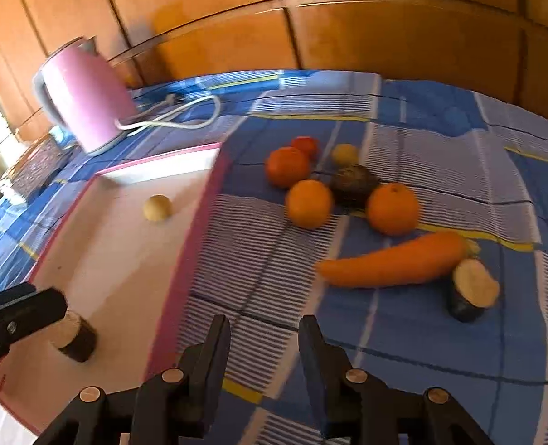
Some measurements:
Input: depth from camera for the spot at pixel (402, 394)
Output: 2.6 inches.
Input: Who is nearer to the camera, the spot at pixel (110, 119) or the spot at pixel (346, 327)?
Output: The spot at pixel (346, 327).
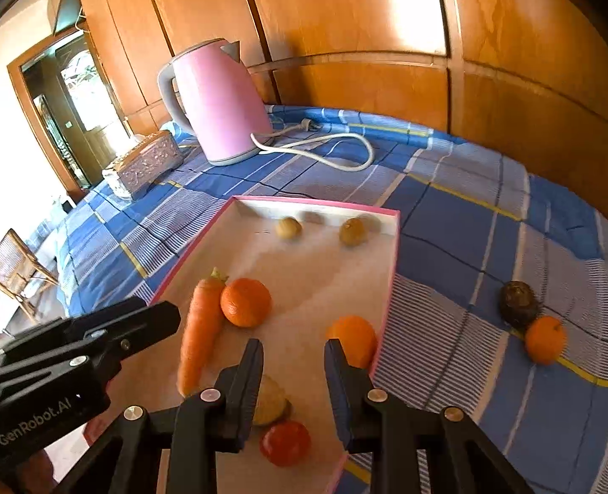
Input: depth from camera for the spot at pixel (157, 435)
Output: 2.2 inches.
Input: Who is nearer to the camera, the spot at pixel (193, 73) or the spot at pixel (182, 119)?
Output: The spot at pixel (193, 73).
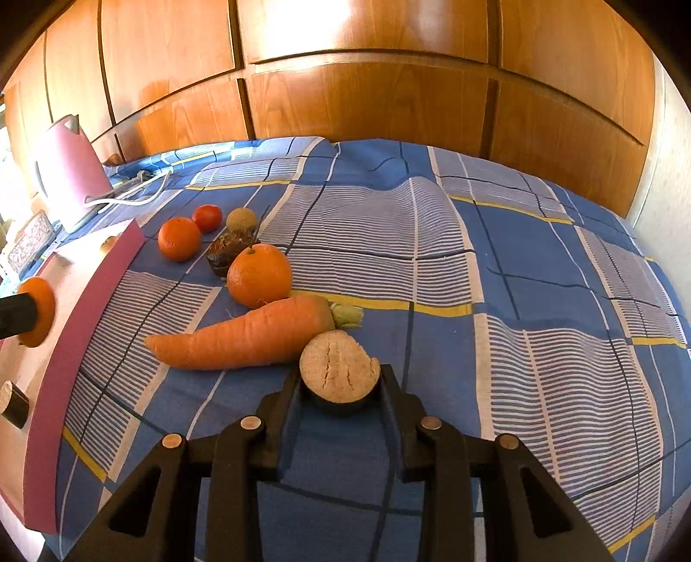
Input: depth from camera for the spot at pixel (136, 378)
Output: 4.8 inches.
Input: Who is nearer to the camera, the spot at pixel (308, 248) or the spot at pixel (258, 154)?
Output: The spot at pixel (308, 248).
